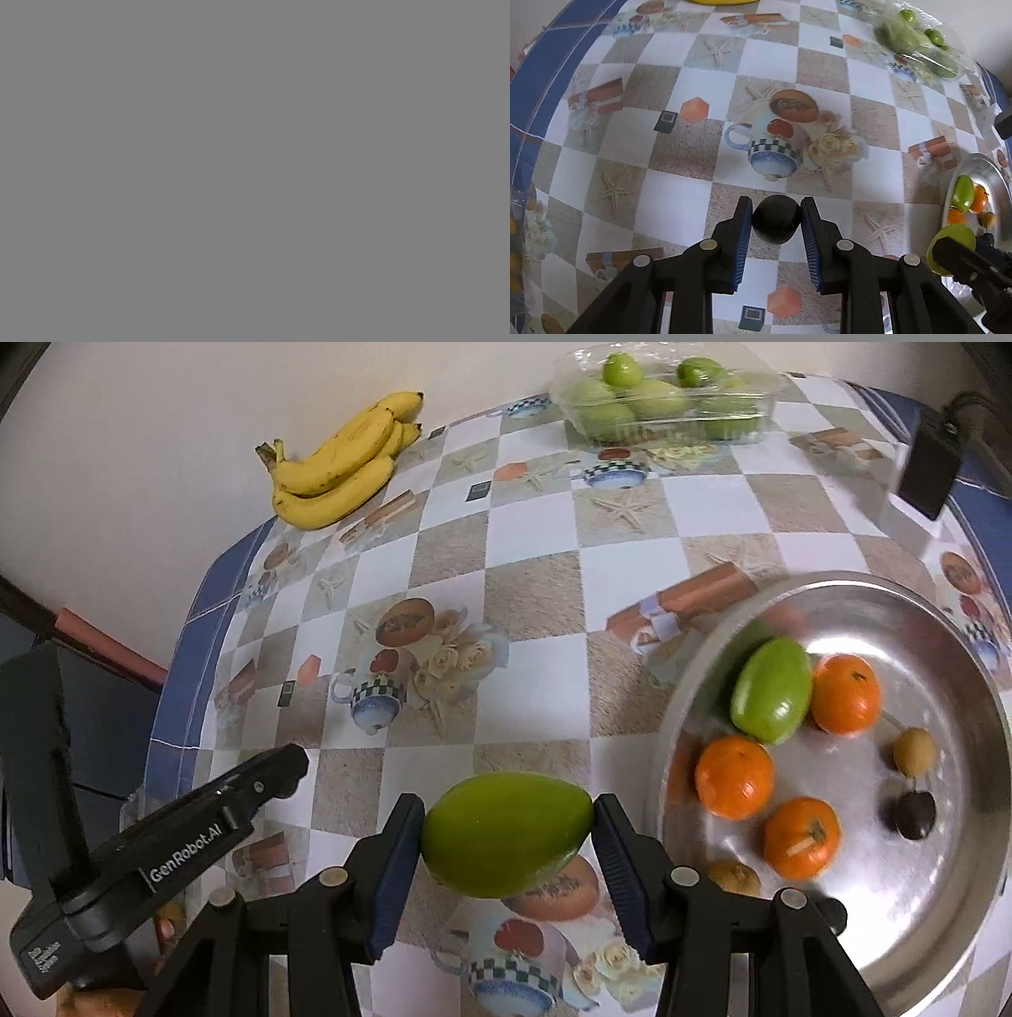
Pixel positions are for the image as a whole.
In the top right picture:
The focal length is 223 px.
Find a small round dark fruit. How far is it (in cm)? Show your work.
Pixel: (776, 224)
Edges: (757, 206), (796, 230)
Size in the image = sqrt((796 - 757)^2 + (230 - 206)^2) = 46 px
Actual size: about 2.4 cm
Depth = focal length * actual size / size in the image = 223 * 2.4 / 46 = 11.6 cm
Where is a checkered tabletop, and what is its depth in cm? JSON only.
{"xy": [668, 142], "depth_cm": 19.7}
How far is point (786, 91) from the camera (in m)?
0.24
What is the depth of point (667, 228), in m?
0.17
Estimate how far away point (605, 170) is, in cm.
17.5
